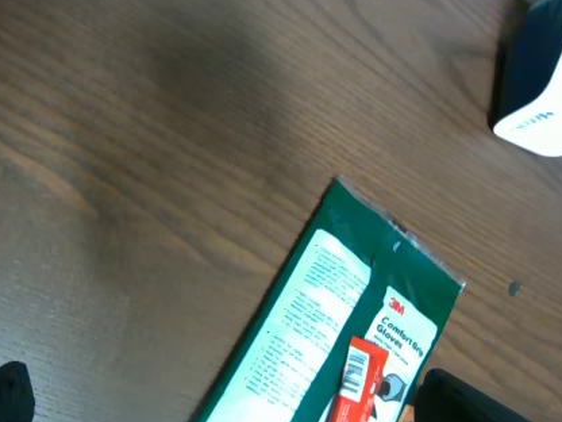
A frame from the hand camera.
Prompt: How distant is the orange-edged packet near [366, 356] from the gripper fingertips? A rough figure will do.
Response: Roughly 23 centimetres

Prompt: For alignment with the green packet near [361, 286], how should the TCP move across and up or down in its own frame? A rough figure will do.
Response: Right: 10 centimetres, down: 9 centimetres

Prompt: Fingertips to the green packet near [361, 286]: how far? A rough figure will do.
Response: Roughly 24 centimetres

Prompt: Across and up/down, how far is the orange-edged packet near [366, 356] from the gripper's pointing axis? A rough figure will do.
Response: Right: 10 centimetres, down: 13 centimetres

